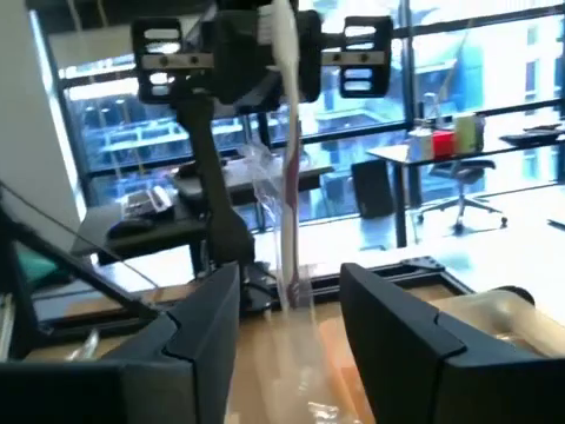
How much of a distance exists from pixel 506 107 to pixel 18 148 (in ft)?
14.52

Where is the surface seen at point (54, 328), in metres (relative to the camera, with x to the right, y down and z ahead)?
(-0.410, 0.209, 0.655)

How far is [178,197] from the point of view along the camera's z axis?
4.130 ft

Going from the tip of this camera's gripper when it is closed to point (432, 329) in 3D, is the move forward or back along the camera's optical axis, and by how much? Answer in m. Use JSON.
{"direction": "back", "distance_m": 0.042}

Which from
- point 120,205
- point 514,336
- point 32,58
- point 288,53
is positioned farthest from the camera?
point 32,58

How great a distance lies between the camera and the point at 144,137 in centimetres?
339.9

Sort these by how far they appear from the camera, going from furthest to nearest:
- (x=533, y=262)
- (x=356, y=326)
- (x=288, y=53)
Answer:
(x=533, y=262) > (x=288, y=53) > (x=356, y=326)

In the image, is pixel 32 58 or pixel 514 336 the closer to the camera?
pixel 514 336

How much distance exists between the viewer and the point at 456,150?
2261mm

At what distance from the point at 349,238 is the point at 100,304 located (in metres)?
2.75

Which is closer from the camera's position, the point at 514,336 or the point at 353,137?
the point at 514,336

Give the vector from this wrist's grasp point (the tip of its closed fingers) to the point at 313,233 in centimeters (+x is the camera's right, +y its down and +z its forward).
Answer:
(27.8, 18.3, 344.0)

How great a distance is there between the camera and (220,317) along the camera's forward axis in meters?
0.07

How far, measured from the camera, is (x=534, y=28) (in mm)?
3529

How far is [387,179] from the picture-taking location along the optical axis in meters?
3.45

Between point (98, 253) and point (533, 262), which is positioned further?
point (533, 262)

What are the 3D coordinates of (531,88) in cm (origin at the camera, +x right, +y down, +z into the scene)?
(230.7, -114.5, 364.9)

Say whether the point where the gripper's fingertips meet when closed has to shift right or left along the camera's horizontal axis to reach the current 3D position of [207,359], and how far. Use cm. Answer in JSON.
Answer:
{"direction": "left", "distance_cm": 1.7}

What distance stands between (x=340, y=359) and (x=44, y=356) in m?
0.48

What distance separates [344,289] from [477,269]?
2853 mm

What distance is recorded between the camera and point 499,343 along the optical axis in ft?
0.21

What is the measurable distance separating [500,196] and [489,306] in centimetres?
381.6

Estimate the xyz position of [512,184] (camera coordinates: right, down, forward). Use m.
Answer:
(2.246, -0.271, 3.842)

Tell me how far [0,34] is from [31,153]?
959 mm

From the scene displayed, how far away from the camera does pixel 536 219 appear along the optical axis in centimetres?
332.7

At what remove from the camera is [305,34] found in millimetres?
258

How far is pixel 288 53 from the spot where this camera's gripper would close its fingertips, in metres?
0.16
